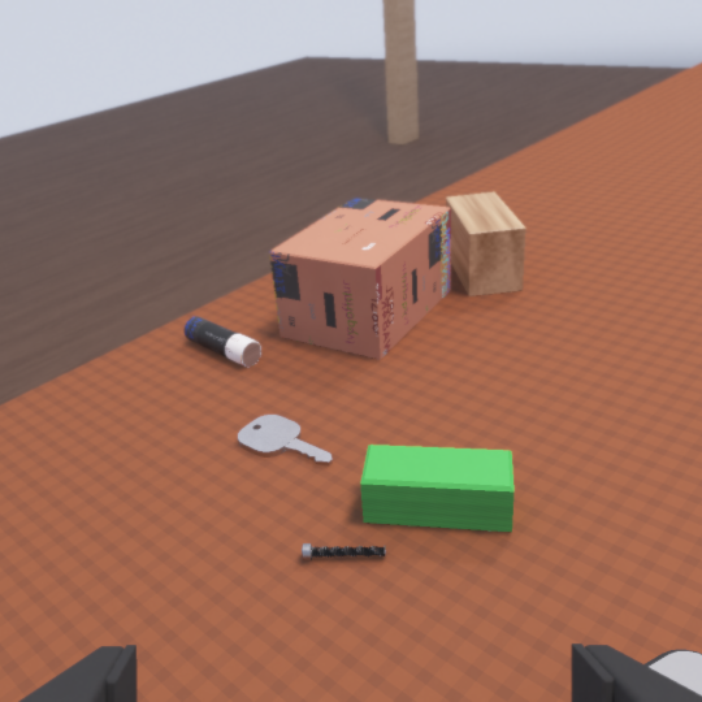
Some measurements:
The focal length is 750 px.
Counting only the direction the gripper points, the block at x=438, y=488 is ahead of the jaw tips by 111 mm.
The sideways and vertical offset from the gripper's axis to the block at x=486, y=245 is 92 mm right and 123 mm up.
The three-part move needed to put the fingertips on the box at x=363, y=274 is 19 mm right, 101 mm up and 212 mm forward.
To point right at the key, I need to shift 21 mm left and 25 mm up.
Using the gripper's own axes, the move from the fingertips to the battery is 53 mm left, 69 mm up and 241 mm forward.
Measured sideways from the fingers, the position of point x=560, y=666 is 65 mm right.
